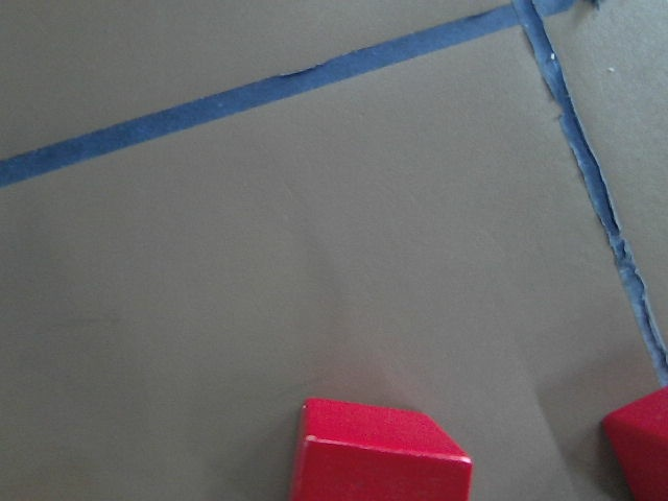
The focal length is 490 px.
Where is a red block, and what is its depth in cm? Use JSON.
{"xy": [360, 453], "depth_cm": 13.8}
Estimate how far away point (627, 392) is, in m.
0.196
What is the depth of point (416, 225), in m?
0.195
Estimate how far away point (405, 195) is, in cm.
19.6
